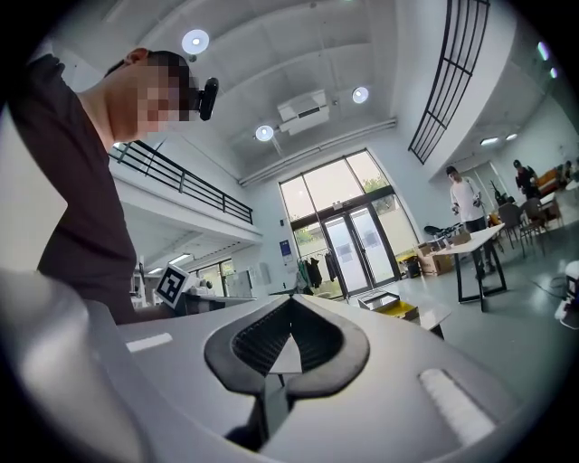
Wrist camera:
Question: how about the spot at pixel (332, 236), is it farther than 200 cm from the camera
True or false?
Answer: true

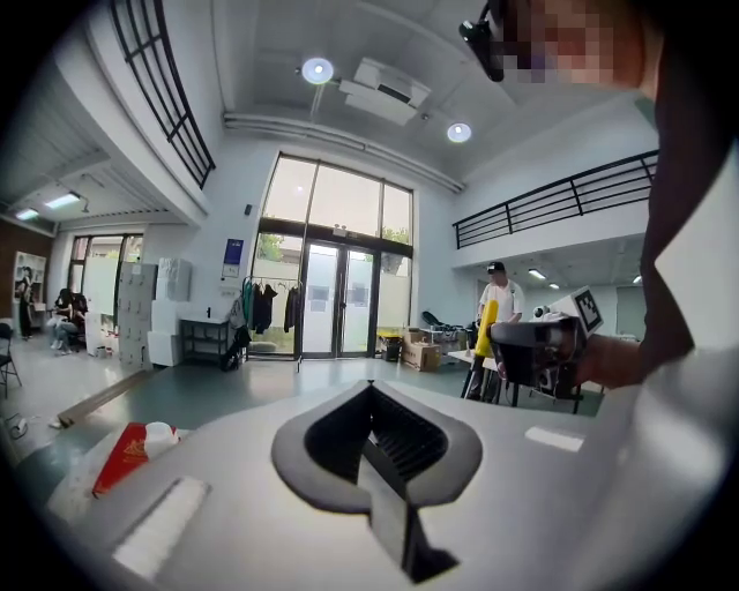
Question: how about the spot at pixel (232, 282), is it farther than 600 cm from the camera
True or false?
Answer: false

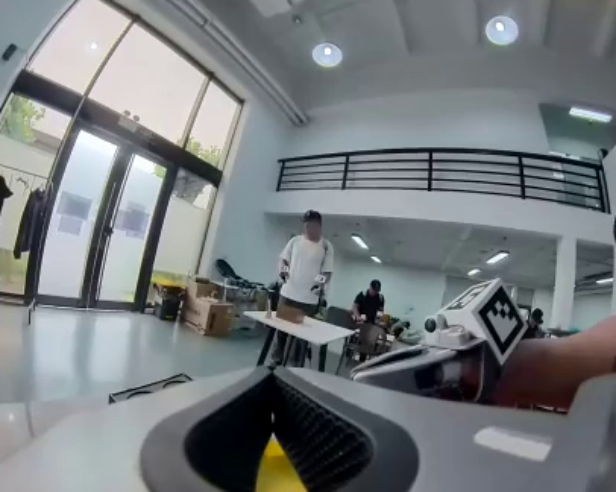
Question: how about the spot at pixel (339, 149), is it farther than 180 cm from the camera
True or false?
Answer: true

